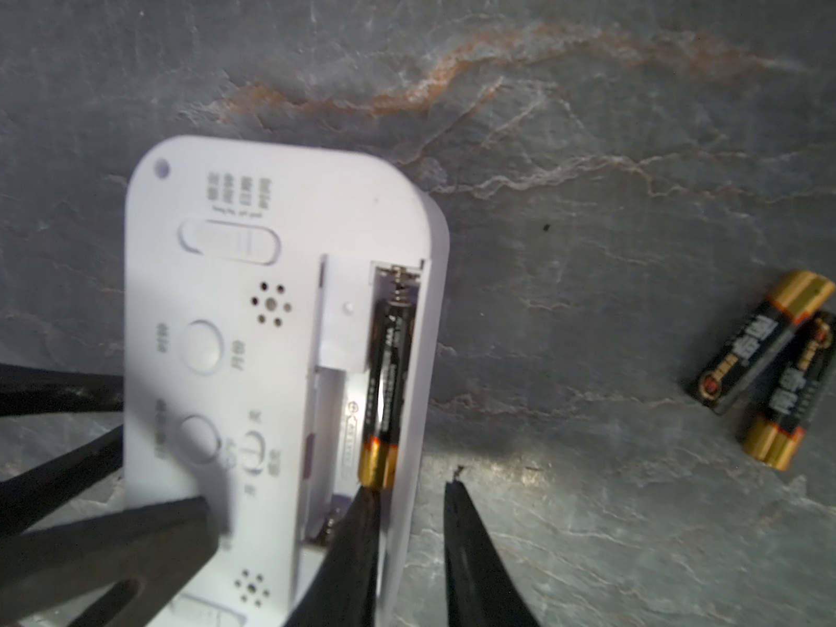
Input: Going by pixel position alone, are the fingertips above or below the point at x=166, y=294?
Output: Below.
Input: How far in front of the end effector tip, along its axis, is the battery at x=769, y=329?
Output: 2.2 cm.
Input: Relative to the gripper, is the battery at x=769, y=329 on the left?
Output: No.
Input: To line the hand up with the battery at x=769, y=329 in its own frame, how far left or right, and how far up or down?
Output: 9.8 cm to the right and 3.9 cm up.
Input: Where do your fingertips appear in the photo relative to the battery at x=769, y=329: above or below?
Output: Below.
